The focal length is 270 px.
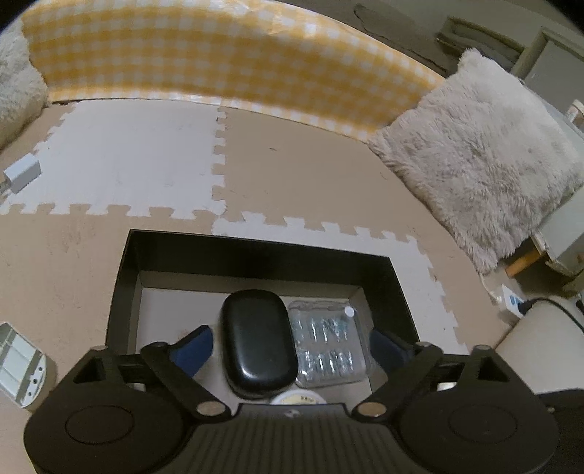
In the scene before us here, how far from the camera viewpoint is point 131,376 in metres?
0.082

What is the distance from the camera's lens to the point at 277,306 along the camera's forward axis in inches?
7.76

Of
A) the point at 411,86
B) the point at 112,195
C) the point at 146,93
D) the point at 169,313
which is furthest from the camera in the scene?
the point at 411,86

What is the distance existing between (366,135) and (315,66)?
0.208 m

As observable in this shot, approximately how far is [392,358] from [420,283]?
0.815 ft

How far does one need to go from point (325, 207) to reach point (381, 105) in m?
0.311

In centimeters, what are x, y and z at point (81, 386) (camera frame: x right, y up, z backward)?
(-6.3, -3.6, -5.7)

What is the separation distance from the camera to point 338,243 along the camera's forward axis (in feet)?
1.027

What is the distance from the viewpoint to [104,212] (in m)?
0.224

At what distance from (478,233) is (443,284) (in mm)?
155

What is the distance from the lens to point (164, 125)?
1.124 ft

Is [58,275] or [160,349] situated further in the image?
[58,275]

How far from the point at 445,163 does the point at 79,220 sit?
0.539m

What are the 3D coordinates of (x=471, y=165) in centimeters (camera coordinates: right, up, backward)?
(31.4, 17.5, -37.5)

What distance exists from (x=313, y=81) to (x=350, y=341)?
1.428ft

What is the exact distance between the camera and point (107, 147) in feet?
0.907

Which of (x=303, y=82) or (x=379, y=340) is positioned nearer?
(x=379, y=340)

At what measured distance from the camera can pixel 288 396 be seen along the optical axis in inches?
6.73

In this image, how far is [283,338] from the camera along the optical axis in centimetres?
18.4

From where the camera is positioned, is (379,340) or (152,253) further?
(152,253)

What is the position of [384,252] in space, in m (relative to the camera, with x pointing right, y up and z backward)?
(0.119, 0.017, -0.334)

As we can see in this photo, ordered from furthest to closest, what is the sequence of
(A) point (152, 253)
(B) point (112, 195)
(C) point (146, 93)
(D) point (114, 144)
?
(C) point (146, 93)
(D) point (114, 144)
(B) point (112, 195)
(A) point (152, 253)

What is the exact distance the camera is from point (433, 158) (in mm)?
418
